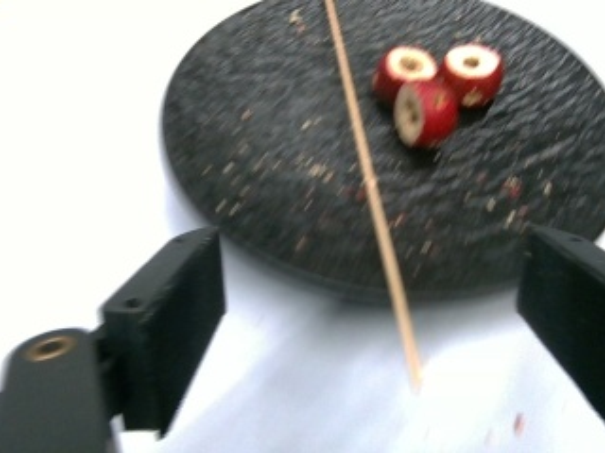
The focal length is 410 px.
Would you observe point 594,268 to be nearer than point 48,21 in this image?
Yes

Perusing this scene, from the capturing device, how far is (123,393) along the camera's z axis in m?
0.068

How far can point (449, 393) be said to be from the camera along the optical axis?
13.9 cm

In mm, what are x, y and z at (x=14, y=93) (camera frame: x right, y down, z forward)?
(-155, -72, 230)

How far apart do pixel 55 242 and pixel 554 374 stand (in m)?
0.201

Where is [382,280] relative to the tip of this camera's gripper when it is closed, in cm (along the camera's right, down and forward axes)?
(1.1, 1.1, 2.6)

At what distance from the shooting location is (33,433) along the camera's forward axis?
0.047 m

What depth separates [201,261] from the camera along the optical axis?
85 mm

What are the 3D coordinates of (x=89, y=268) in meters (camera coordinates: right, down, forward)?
(-0.085, 0.017, 0.169)

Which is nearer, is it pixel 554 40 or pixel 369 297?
pixel 369 297

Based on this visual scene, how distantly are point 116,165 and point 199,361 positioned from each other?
0.144 meters

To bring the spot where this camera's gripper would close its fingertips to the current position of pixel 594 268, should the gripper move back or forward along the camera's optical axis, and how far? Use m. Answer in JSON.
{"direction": "back", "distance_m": 0.039}

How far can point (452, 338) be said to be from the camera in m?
0.148

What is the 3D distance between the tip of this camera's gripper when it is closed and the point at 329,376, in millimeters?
54

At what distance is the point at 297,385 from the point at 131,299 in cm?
8.9

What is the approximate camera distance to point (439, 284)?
5.43 inches

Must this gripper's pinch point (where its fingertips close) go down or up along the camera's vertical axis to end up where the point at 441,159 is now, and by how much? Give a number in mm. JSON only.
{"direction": "up", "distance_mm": 38}

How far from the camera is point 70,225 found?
181 millimetres

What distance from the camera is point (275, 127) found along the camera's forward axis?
7.61 inches

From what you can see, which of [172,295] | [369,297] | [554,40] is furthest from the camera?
[554,40]

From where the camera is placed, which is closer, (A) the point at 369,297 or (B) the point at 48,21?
(A) the point at 369,297

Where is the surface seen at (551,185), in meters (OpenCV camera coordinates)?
(0.105, -0.017, 0.167)

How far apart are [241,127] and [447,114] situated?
0.299 feet

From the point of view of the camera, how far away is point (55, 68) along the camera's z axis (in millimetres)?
241

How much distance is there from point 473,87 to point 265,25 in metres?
0.117

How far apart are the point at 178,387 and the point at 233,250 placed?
3.83 inches

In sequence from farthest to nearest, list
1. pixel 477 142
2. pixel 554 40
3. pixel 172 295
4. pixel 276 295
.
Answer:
1. pixel 554 40
2. pixel 477 142
3. pixel 276 295
4. pixel 172 295
